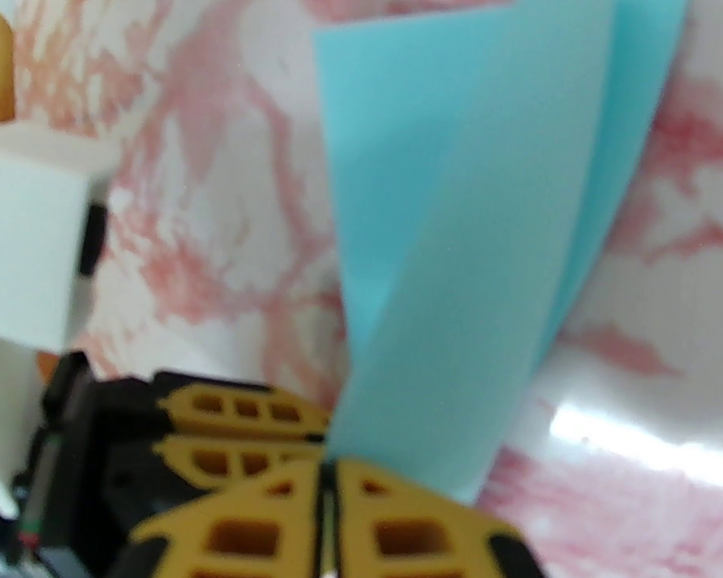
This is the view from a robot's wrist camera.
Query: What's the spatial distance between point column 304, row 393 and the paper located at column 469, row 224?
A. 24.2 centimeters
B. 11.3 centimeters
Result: B
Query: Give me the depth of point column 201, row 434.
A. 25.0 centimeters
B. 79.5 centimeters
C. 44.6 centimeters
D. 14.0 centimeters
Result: D
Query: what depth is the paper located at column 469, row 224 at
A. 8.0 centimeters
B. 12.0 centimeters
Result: A
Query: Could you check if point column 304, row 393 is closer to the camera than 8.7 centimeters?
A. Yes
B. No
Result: B
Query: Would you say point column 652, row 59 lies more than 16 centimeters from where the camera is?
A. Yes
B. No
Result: B
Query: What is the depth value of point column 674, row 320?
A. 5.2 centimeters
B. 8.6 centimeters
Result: B
